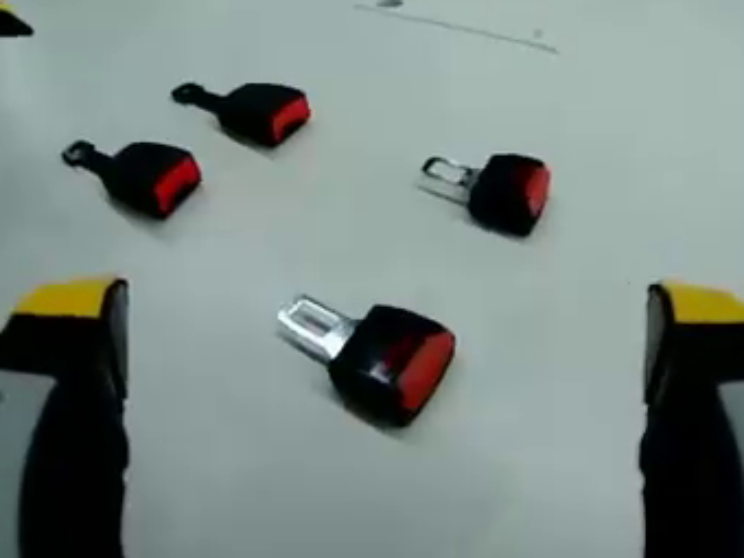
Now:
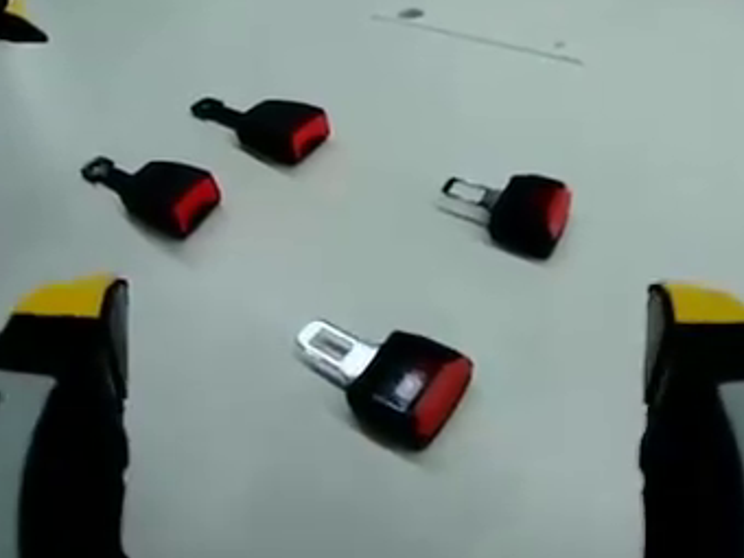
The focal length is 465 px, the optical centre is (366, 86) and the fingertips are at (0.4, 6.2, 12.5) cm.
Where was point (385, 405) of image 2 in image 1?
[370, 379]
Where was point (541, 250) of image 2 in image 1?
[522, 228]
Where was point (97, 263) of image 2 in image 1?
[79, 245]
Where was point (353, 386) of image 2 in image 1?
[335, 361]
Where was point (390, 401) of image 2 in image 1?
[374, 376]
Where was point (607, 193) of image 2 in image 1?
[586, 175]
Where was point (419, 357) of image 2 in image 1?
[401, 331]
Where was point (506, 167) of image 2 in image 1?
[487, 148]
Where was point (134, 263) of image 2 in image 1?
[116, 244]
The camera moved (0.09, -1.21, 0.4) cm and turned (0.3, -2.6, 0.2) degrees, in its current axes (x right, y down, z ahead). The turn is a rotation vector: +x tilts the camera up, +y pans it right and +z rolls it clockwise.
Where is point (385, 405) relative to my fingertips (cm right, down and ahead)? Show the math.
In image 1: (370, 379)
Lens distortion: too large to triangulate
Depth ≈ 16.8 cm
Right of the camera ≈ 0.8 cm
Down from the camera ≈ 13.9 cm
Offset = (right, down, depth) - fingertips = (0.8, 13.9, 16.8) - (0.4, 6.2, 12.5) = (0.4, 7.7, 4.3) cm
Is that point where the fingertips would close? no
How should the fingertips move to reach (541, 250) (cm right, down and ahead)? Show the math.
In image 1: (522, 228)
Lens distortion: too large to triangulate
Depth ≈ 26.0 cm
Right of the camera ≈ 10.8 cm
Down from the camera ≈ 10.1 cm
Offset = (right, down, depth) - fingertips = (10.8, 10.1, 26.0) - (0.4, 6.2, 12.5) = (10.4, 3.9, 13.5) cm
Is that point where the fingertips would close? no
